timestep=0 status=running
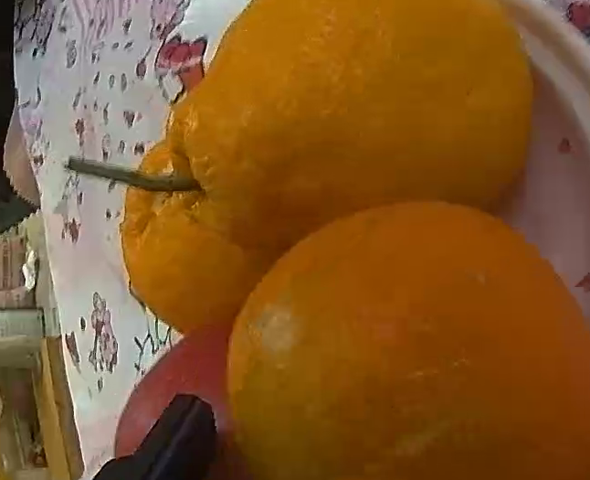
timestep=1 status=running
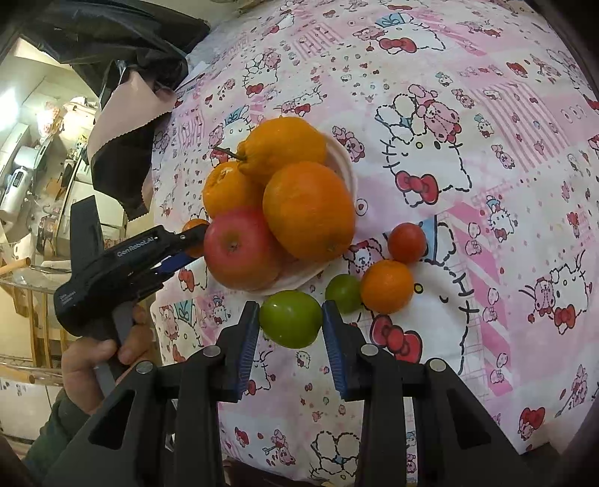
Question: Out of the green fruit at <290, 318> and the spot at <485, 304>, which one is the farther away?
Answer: spot at <485, 304>

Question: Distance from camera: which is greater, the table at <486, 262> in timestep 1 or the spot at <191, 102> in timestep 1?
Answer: spot at <191, 102> in timestep 1

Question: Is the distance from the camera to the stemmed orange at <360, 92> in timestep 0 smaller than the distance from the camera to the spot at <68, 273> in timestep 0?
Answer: Yes.

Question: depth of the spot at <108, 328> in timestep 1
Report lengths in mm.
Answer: 141

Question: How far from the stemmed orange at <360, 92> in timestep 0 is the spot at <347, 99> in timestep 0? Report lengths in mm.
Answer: 3

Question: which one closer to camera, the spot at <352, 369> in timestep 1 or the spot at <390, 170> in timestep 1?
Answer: spot at <352, 369> in timestep 1

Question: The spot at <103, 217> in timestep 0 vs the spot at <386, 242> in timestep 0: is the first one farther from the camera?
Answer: Yes.

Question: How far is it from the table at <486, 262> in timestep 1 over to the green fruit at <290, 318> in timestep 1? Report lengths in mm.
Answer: 159

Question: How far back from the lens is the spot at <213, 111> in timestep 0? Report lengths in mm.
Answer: 115

